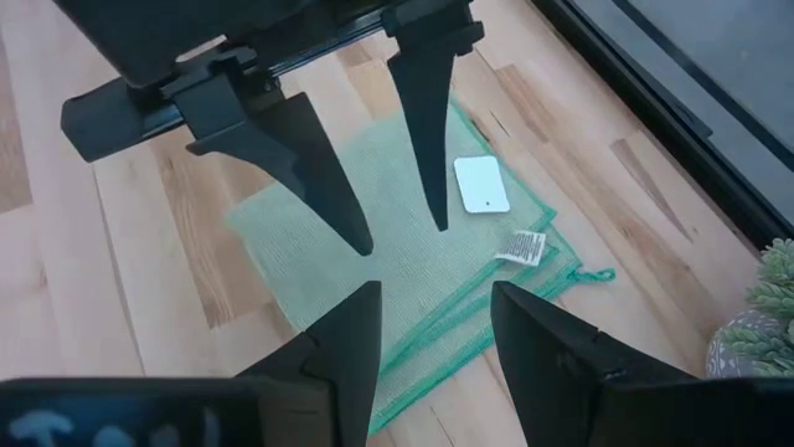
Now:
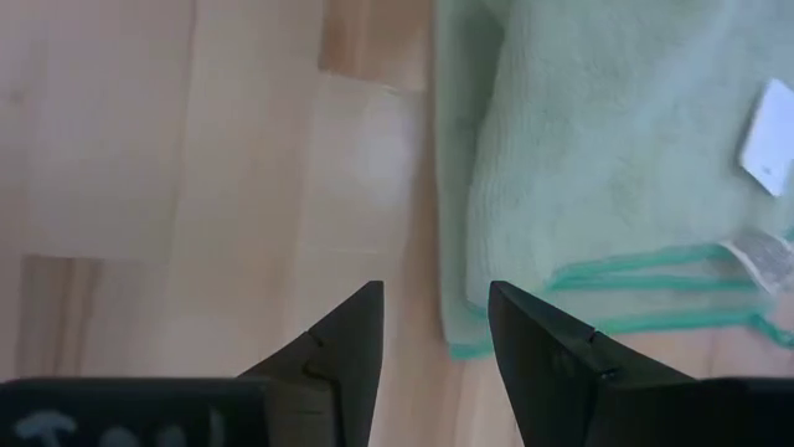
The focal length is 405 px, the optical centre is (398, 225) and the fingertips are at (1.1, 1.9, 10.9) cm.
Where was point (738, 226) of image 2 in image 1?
[501, 239]
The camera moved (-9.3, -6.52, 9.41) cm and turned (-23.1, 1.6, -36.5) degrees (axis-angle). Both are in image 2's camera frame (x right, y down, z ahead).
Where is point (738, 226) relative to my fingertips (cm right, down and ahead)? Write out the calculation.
Same point in image 1: (501, 239)
Lens distortion: small
With the camera's turn undone = (501, 239) rotated by (23.1, -1.6, 36.5) degrees = (515, 140)
Shift in x = 515 − 738 = -223 px
Pixels from centre = 515 − 398 = 117 px
Depth = (focal length × move right − pixels from centre × move ahead) ÷ shift = (405 × (-9.3) − 117 × 9.41) ÷ (-223) = (-3766.5 − 1100.97) ÷ (-223) = -4867.47 ÷ (-223) = 21.8 cm
Right of the camera ≈ 18.6 cm
Down from the camera ≈ 0.0 cm
From the fingertips = (right, down, depth) − fingertips = (18.6, 0.0, 21.8) − (1.1, 1.9, 10.9) = (17.5, -1.9, 10.9) cm
Between the fingers? no
